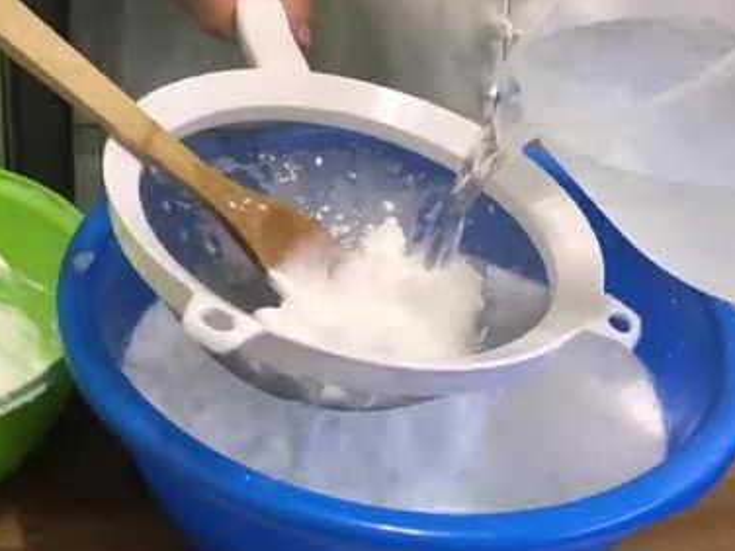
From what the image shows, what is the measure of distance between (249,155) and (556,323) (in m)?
0.17

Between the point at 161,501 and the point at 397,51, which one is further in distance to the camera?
the point at 397,51

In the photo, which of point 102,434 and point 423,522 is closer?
point 423,522

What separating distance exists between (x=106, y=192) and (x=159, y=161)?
0.03 metres

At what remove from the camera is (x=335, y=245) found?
592 mm

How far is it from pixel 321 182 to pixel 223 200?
0.30 ft

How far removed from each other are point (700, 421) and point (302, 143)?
0.68 ft

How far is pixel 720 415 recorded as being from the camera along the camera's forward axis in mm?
542

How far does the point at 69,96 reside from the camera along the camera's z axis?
57 centimetres

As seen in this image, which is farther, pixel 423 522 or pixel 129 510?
pixel 129 510

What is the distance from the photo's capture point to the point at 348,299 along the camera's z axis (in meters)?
0.57

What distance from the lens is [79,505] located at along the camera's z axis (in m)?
0.62

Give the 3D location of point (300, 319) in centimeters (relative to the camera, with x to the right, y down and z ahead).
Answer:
(-2, 2, 53)

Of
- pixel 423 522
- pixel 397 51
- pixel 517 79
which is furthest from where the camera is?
pixel 397 51

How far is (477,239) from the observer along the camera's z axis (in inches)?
24.5

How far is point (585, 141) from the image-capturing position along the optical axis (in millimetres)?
516

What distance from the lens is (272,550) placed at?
0.53 m

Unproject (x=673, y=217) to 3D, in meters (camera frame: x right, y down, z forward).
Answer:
(0.11, -0.02, 0.53)

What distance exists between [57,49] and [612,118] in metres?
0.22

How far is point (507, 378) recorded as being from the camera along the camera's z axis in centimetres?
51

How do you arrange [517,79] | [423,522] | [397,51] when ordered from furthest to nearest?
[397,51] → [517,79] → [423,522]

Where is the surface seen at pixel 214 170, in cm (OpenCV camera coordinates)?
(-6, -4, 58)

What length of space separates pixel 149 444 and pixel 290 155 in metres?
0.18
